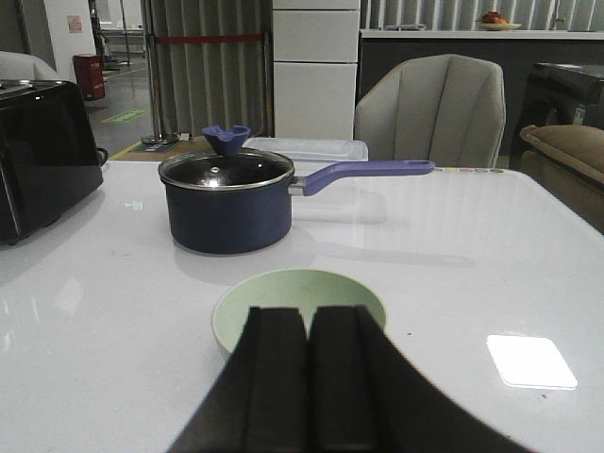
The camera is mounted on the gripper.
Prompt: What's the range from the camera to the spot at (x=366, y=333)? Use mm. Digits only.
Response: 100

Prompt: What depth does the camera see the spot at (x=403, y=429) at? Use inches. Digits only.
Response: 2.8

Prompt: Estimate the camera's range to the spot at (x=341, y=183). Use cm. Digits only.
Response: 81.8

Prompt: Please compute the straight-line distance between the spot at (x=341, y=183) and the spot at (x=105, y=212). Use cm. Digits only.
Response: 38.6

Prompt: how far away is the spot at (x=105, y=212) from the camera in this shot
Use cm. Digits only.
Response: 69.4

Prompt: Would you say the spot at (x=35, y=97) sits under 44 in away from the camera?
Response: yep

